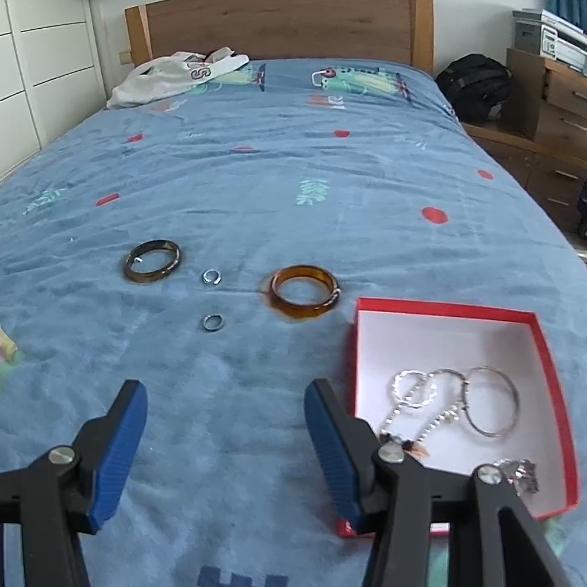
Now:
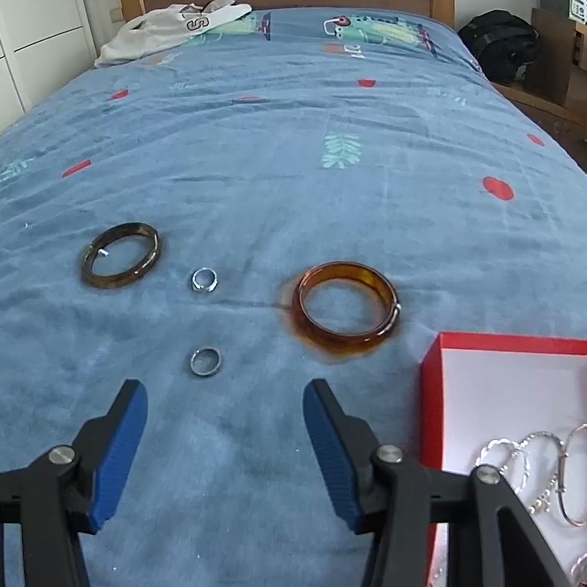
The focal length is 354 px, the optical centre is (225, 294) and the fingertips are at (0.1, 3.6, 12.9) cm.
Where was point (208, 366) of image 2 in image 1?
[215, 324]
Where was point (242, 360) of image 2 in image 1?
[237, 321]
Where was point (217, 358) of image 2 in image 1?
[220, 320]
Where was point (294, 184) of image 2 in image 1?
[273, 216]
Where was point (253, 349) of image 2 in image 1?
[244, 315]
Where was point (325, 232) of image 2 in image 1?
[293, 247]
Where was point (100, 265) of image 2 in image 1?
[137, 267]
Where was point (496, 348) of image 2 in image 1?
[401, 310]
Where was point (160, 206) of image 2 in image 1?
[177, 229]
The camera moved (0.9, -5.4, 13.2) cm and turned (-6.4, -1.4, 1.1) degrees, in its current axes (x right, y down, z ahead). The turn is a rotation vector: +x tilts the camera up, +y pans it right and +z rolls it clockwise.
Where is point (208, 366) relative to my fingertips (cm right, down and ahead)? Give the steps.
Match in image 1: (215, 324)
Lens distortion: small
With the camera's turn undone = (215, 324) rotated by (6.4, 1.4, -1.1) degrees = (224, 284)
Parallax in y = 284 - 366 = -82 px
Pixels from centre = 284 - 294 = -10 px
Depth = (focal length * move down - pixels from centre * move ahead) / parallax = (354 * (-5.4) - (-10) * 13.2) / (-82) = (-1911.6 - (-132)) / (-82) = -1779.6 / (-82) = 21.7 cm
Right of the camera = (x - centre x) * depth / focal length = (208 - 225) * 21.7 / 354 = -1.0 cm
Down from the camera = (y - centre y) * depth / focal length = (366 - 294) * 21.7 / 354 = 4.4 cm
From the fingertips = (right, down, depth) - fingertips = (-1.0, 4.4, 21.7) - (0.1, 3.6, 12.9) = (-1.1, 0.8, 8.8) cm
Would closing now pinch that exact spot? no
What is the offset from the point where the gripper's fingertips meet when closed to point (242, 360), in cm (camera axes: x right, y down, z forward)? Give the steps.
Match in image 1: (237, 321)
Lens distortion: small
With the camera's turn undone = (237, 321) rotated by (6.4, 1.4, -1.1) degrees = (246, 281)
Parallax in y = 281 - 360 = -79 px
Pixels from centre = 281 - 294 = -13 px
Depth = (focal length * move down - pixels from centre * move ahead) / parallax = (354 * (-5.4) - (-13) * 13.2) / (-79) = (-1911.6 - (-171.6)) / (-79) = -1740 / (-79) = 22.0 cm
Right of the camera = (x - centre x) * depth / focal length = (242 - 225) * 22.0 / 354 = 1.1 cm
Down from the camera = (y - centre y) * depth / focal length = (360 - 294) * 22.0 / 354 = 4.1 cm
From the fingertips = (right, down, depth) - fingertips = (1.1, 4.1, 22.0) - (0.1, 3.6, 12.9) = (1.0, 0.5, 9.1) cm
Would closing now pinch that exact spot? no
